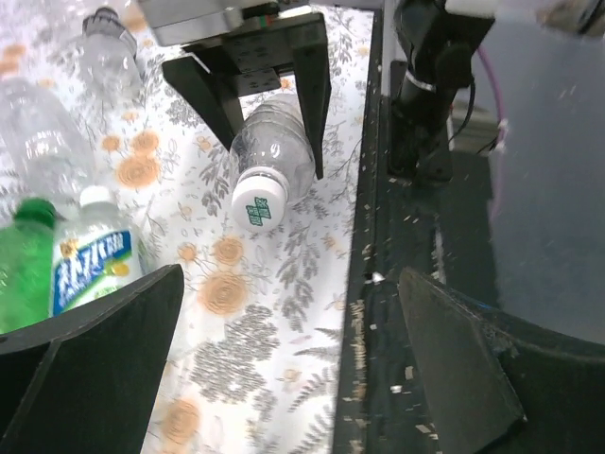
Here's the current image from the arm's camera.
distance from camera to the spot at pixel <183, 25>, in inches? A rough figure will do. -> 6 in
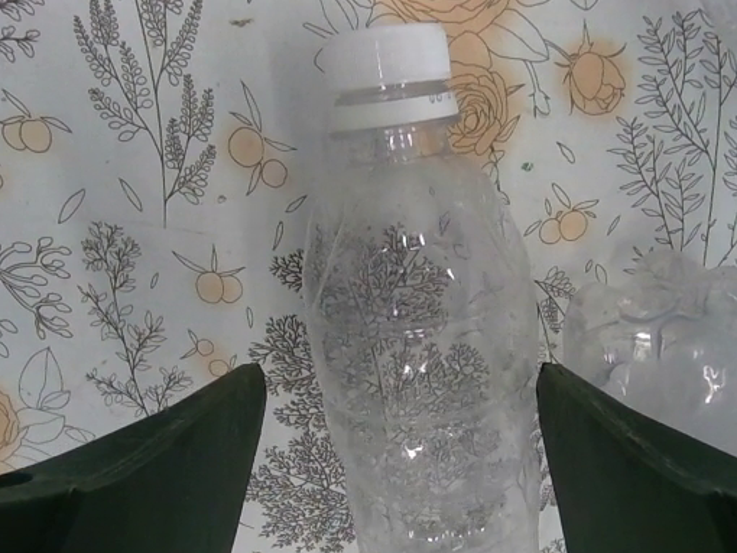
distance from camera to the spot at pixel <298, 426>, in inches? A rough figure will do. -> 8 in
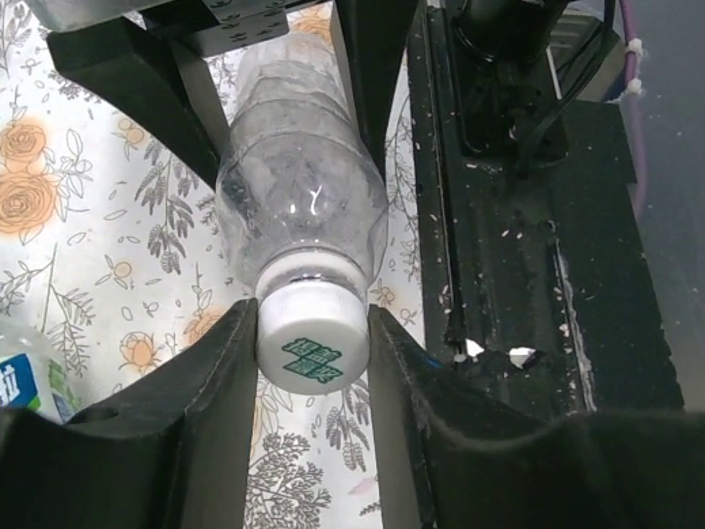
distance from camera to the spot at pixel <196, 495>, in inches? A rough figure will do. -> 3 in
